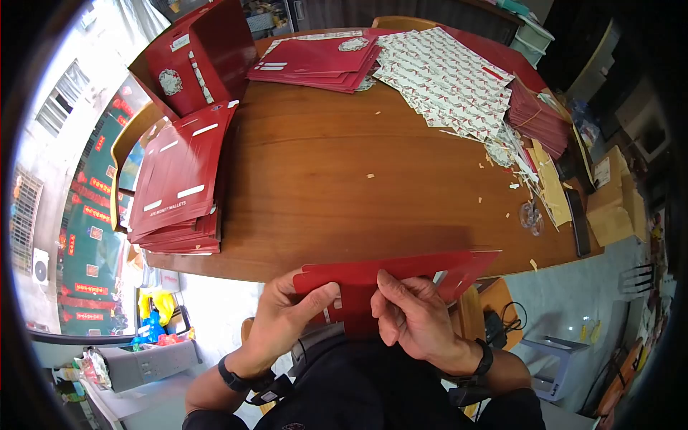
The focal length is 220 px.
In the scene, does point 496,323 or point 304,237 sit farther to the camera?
point 496,323

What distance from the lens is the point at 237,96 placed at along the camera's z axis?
0.39 metres

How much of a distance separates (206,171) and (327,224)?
20.5 centimetres

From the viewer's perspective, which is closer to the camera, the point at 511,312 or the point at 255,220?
the point at 255,220

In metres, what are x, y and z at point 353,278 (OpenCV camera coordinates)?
(0.009, 0.063, 0.250)

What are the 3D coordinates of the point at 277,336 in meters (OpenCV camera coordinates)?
(-0.072, 0.118, 0.202)

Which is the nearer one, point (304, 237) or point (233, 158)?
point (304, 237)

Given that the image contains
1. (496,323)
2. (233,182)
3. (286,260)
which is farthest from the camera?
(496,323)

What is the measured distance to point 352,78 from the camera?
1.142 feet

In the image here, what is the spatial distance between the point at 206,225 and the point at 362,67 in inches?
15.47

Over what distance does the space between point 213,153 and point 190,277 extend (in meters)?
1.18

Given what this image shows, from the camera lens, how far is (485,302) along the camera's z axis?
54.6cm

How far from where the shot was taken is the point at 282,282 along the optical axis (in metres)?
0.23

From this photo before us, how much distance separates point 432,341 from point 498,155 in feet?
1.17

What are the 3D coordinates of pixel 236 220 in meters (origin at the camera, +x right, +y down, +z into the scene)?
(-0.176, -0.006, 0.322)

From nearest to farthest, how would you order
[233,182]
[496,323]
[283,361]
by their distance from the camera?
[233,182] < [496,323] < [283,361]

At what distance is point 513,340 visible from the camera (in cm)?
48.0

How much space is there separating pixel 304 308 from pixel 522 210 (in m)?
0.39

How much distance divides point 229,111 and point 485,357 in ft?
1.89

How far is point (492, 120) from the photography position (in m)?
0.33

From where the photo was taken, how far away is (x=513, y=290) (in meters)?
0.91

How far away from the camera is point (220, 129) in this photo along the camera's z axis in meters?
0.31

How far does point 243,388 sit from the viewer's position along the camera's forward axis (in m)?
0.21
